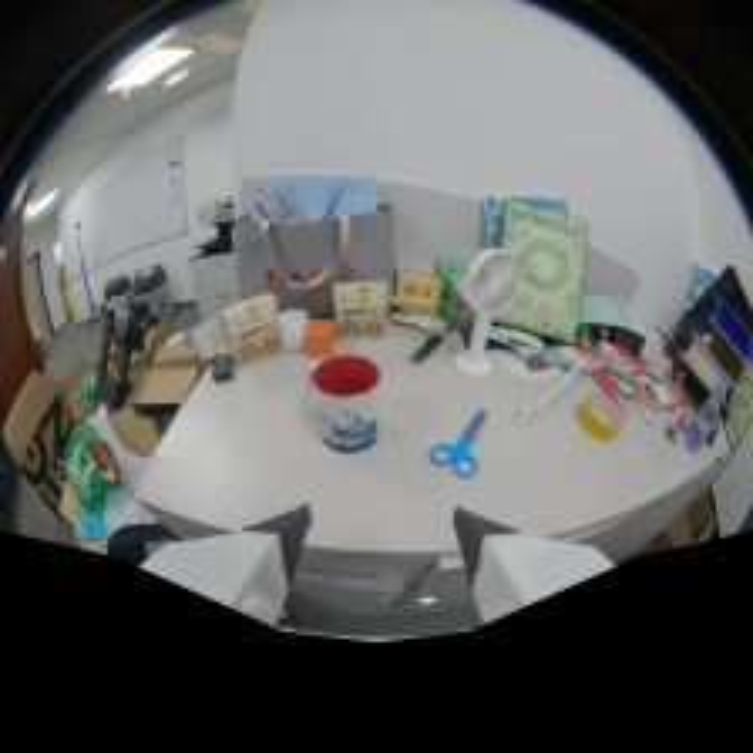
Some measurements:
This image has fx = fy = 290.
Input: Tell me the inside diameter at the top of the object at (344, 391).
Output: 7.7 centimetres.
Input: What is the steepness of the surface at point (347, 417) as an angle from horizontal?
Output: 90°.
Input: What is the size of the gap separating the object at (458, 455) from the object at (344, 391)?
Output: 7.0 centimetres.
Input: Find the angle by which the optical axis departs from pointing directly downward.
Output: 53°.
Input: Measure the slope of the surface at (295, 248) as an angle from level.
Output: 81°.
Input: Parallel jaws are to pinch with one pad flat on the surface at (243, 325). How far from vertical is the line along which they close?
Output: 90°.
